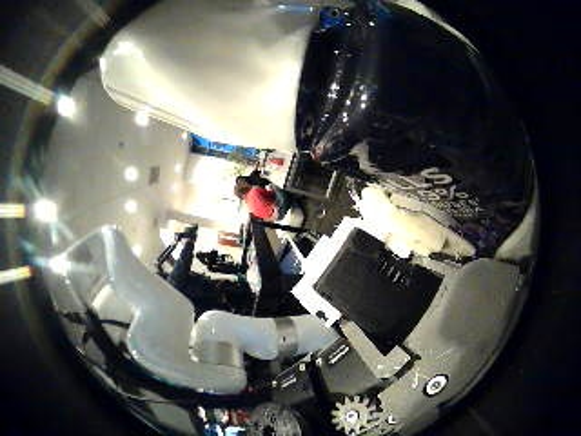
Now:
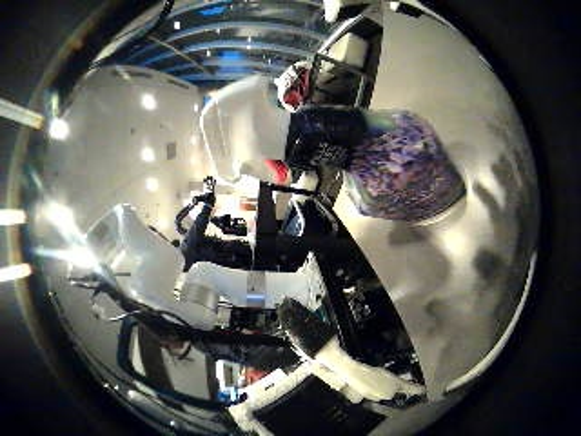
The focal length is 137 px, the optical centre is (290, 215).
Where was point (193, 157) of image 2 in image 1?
[174, 185]
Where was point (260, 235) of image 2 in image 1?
[264, 275]
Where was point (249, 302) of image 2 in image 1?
[280, 353]
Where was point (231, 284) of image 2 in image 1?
[257, 336]
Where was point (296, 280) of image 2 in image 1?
[326, 321]
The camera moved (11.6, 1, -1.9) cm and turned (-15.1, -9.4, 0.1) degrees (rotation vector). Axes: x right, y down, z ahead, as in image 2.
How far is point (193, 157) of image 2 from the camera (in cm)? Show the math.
In image 1: (174, 185)
Lens distortion: too large to triangulate
Depth ≈ 445.3 cm
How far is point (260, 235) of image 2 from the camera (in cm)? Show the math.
In image 1: (264, 275)
Lens distortion: small
With the camera's turn undone = (264, 275) rotated by (15.1, 9.4, -0.1) degrees = (288, 235)
Shift in x = 288 − 260 = 28 px
Pixels from centre = 288 − 290 = -2 px
Depth = (focal length × move right − pixels from centre × move ahead) / shift = (137 × 11.6 − (-2) × (-1.9)) / 28 = (1589.2 − 3.8) / 28 = 1585.4 / 28 = 56.6 cm
